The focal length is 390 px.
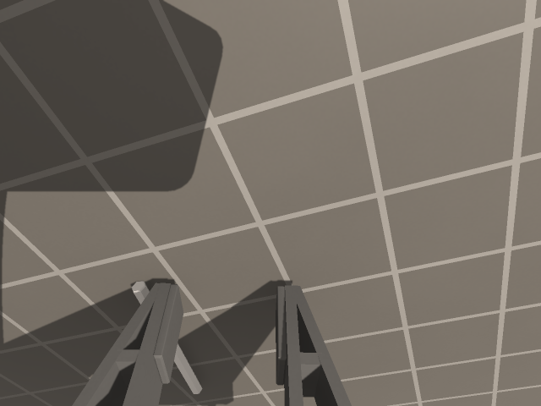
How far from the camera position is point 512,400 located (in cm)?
17.1

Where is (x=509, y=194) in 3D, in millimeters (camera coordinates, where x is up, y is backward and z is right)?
(2, -96, 58)

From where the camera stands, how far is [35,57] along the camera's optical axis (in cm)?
7.4

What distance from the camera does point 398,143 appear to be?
3.40 inches

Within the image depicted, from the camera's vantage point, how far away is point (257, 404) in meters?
0.173

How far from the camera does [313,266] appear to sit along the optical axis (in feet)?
0.371

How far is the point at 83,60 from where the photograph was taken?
74mm

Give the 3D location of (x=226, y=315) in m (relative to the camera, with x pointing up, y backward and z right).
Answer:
(-0.037, -0.128, -0.014)

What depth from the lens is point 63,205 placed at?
0.320 feet

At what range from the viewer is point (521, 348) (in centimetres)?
14.3

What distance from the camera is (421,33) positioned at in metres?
0.071

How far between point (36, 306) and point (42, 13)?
0.306 feet

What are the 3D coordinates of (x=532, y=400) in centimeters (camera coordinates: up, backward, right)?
(-8.6, -17.1, 11.4)
